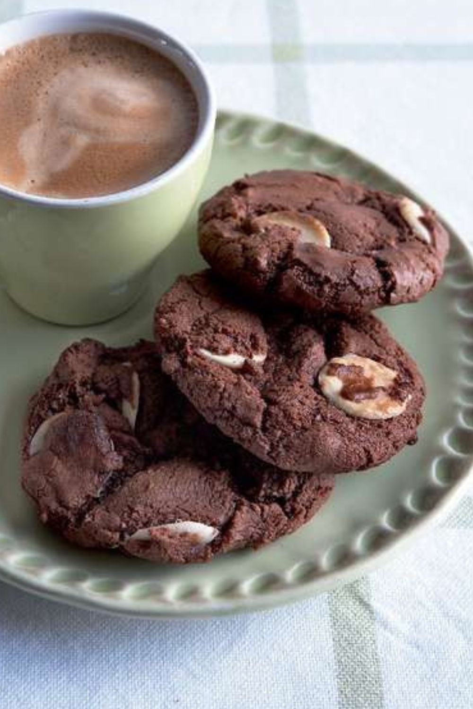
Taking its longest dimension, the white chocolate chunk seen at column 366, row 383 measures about 2.4cm.
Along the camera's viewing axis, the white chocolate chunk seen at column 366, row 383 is 36.2cm out.
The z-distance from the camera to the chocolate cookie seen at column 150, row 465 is 35.3cm.
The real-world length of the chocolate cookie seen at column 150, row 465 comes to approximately 7.1cm.
